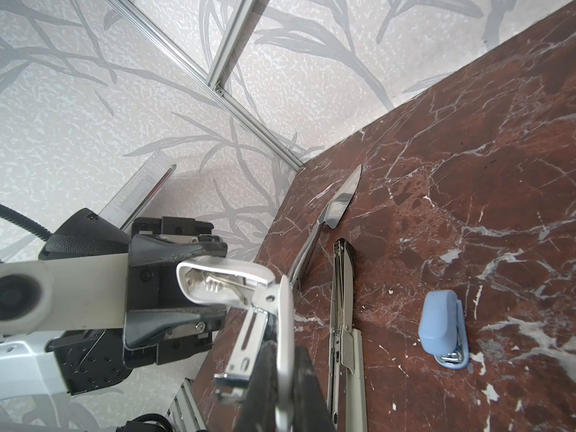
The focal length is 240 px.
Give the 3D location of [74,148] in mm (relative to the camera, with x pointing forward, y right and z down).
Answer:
(599, -540, -160)

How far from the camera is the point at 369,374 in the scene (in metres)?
0.27

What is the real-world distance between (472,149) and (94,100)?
0.85 m

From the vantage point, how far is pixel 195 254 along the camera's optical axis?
0.444ft

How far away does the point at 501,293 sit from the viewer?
0.736 ft

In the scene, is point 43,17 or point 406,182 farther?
point 43,17

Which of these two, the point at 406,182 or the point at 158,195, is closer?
the point at 406,182

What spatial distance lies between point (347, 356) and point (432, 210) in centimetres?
20.7

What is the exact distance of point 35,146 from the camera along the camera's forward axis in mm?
559

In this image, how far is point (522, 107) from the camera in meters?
0.31

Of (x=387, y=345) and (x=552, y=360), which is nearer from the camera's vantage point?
(x=552, y=360)

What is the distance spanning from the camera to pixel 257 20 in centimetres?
58.6

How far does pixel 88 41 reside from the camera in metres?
0.65

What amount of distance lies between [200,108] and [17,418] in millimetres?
827

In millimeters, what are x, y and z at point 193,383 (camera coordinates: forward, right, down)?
(599, -236, 392)

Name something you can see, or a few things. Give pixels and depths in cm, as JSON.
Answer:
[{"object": "long opened stapler", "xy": [354, 359], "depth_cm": 29.1}, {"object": "small blue stapler", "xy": [441, 328], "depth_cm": 21.2}]

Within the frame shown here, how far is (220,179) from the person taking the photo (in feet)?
2.58

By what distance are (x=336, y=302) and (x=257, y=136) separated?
68.3 centimetres
